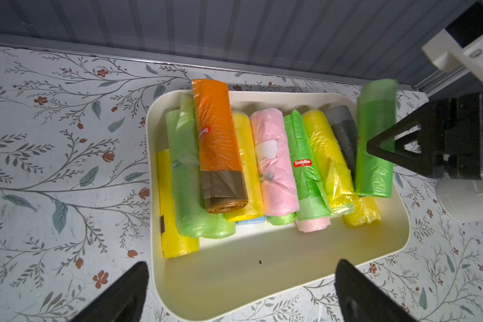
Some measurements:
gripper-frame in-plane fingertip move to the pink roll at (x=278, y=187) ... right 4.7 cm / down 3.9 cm
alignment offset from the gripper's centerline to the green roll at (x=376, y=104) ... right 18.0 cm / up 4.0 cm
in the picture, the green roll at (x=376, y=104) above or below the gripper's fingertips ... above
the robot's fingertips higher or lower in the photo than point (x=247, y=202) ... lower
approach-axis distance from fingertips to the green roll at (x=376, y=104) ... 19.4 cm
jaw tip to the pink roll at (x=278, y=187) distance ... 14.3 cm
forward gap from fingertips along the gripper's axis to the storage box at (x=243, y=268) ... 11.6 cm
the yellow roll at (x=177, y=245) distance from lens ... 22.1 cm
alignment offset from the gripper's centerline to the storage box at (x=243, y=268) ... right 0.5 cm / down 16.0 cm
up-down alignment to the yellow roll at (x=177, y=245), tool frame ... down 9.3 cm
